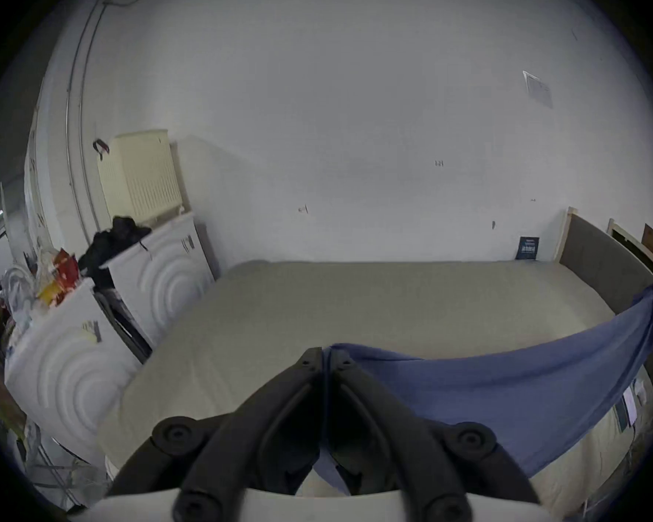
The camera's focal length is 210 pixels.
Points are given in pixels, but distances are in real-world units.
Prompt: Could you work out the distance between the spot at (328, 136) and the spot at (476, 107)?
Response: 70.3 cm

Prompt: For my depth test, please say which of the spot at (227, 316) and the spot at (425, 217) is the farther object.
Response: the spot at (425, 217)

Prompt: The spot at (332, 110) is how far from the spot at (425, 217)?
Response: 63.2 cm

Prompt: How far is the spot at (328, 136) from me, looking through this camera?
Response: 80.2 cm

